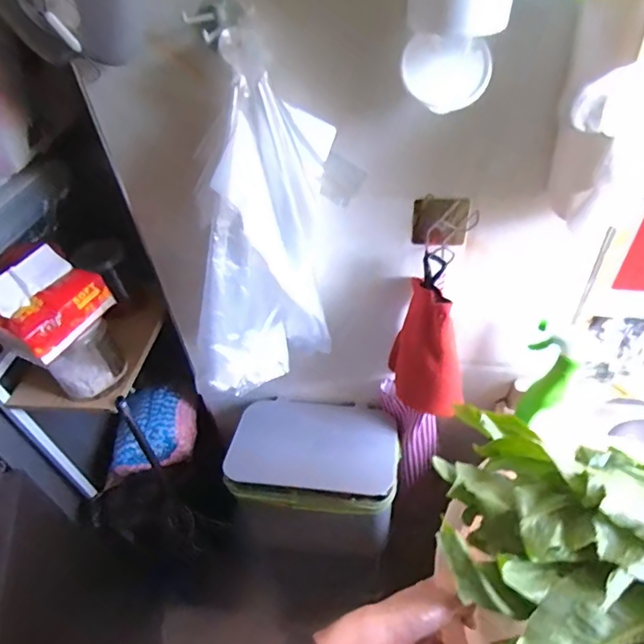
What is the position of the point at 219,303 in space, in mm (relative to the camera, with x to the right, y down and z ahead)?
(-119, -22, 553)

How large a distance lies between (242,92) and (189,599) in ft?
3.458

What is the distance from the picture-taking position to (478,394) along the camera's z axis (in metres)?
0.802

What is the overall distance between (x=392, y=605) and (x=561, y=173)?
0.457 metres

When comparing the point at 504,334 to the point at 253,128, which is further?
the point at 504,334

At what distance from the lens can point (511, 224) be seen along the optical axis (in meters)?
0.589

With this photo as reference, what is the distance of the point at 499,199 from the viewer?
57.4cm

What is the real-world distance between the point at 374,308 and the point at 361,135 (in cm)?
27.6

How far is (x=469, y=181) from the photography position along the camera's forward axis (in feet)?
1.857

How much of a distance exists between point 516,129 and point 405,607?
1.621 ft

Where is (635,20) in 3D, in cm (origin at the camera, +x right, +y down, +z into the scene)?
(24.1, -23.1, 36.5)

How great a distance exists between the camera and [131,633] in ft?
3.370

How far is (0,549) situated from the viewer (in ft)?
2.860

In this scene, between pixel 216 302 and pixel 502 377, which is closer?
pixel 216 302

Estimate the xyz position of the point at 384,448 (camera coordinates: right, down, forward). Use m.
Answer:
(0.104, 0.211, 0.791)

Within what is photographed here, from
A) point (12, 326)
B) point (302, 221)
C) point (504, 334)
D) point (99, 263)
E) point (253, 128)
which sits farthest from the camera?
point (99, 263)

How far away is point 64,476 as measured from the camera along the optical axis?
958mm

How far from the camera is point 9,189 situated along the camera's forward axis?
0.709 meters

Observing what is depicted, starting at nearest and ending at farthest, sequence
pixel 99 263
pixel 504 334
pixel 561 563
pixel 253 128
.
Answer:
pixel 561 563
pixel 253 128
pixel 504 334
pixel 99 263

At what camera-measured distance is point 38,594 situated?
3.096 feet

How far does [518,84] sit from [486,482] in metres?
0.407

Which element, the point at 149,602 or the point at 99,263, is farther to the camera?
the point at 149,602

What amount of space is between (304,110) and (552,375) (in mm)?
476
